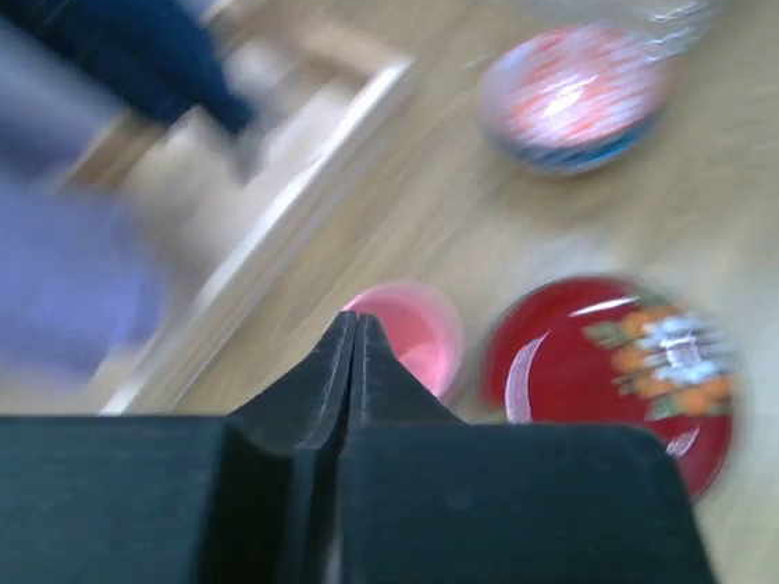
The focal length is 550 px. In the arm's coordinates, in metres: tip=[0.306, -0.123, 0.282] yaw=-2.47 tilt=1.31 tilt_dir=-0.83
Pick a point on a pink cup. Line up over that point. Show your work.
Pink cup: at (422, 326)
Where the gripper would land: (472, 433)
Offset right in the picture ≈ -0.016 m
Offset up in the picture ≈ 0.052 m
Picture right, in the arm's axes = (cos(yaw), sin(yaw)) = (cos(-2.47), sin(-2.47)) = (-0.783, -0.622)
Picture up, in the arm's axes = (-sin(yaw), cos(yaw)) = (0.622, -0.783)
Move = offset right * picture right + offset up * picture up = -0.016 * (-0.783, -0.622) + 0.052 * (0.622, -0.783) = (0.045, -0.031) m
Target = tip + move = (0.306, -0.123) + (0.045, -0.031) = (0.351, -0.154) m
Distance to move = sqrt(0.045^2 + (-0.031)^2) = 0.055 m
Lined up to begin with (within 0.02 m)? 0.055 >= 0.02, so no
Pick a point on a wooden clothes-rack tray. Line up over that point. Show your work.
Wooden clothes-rack tray: at (230, 270)
Where the gripper would land: (472, 433)
Offset right in the picture ≈ -0.174 m
Offset up in the picture ≈ 0.122 m
Picture right, in the arm's axes = (cos(yaw), sin(yaw)) = (cos(-2.47), sin(-2.47)) = (-0.783, -0.622)
Picture up, in the arm's axes = (-sin(yaw), cos(yaw)) = (0.622, -0.783)
Move = offset right * picture right + offset up * picture up = -0.174 * (-0.783, -0.622) + 0.122 * (0.622, -0.783) = (0.212, 0.013) m
Target = tip + move = (0.306, -0.123) + (0.212, 0.013) = (0.518, -0.110) m
Distance to move = sqrt(0.212^2 + 0.013^2) = 0.212 m
Lined up to begin with (within 0.02 m)? 0.212 >= 0.02, so no
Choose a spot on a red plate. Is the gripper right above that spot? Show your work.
Red plate: at (594, 348)
Where the gripper would land: (472, 433)
Offset right in the picture ≈ 0.088 m
Offset up in the picture ≈ 0.051 m
Picture right, in the arm's axes = (cos(yaw), sin(yaw)) = (cos(-2.47), sin(-2.47)) = (-0.783, -0.622)
Picture up, in the arm's axes = (-sin(yaw), cos(yaw)) = (0.622, -0.783)
Move = offset right * picture right + offset up * picture up = 0.088 * (-0.783, -0.622) + 0.051 * (0.622, -0.783) = (-0.037, -0.095) m
Target = tip + move = (0.306, -0.123) + (-0.037, -0.095) = (0.269, -0.218) m
Distance to move = sqrt((-0.037)^2 + (-0.095)^2) = 0.102 m
Lined up (within 0.02 m)? 0.102 >= 0.02, so no
